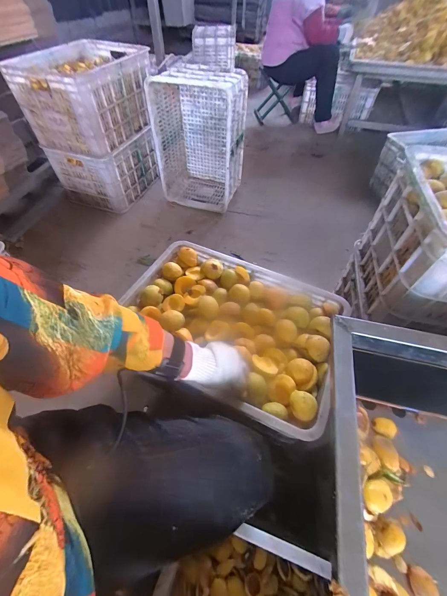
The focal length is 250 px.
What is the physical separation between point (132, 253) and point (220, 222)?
44.8cm

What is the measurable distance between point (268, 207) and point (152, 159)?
2.452 feet

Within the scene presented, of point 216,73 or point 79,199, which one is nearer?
point 216,73

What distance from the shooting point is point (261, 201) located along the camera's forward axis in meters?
1.36

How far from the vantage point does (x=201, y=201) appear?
134.2 cm

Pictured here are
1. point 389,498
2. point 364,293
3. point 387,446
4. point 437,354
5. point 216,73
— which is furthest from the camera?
point 216,73

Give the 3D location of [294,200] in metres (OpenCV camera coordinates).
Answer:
(0.392, -0.537, 1.345)

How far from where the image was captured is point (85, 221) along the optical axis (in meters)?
1.38

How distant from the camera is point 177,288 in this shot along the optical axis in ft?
2.13

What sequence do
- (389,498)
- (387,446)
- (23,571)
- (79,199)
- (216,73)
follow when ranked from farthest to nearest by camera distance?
(79,199) > (216,73) > (387,446) > (389,498) > (23,571)

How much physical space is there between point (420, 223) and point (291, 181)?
1218mm

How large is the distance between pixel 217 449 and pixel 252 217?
3.817 ft

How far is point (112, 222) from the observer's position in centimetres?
123.8

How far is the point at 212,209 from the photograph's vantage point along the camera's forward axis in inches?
52.42

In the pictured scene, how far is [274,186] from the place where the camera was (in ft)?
5.13

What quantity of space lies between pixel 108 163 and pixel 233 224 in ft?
2.04

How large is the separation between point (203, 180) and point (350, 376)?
4.756 ft

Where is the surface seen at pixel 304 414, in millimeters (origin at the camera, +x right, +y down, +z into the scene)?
(148, 214, 449)

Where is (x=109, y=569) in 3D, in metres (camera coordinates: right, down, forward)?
(-0.131, 0.311, 0.280)

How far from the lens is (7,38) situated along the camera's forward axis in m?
1.20

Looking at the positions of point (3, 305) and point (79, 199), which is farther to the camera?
point (79, 199)

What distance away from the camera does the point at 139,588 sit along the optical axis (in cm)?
49.6

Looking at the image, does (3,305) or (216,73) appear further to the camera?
(216,73)
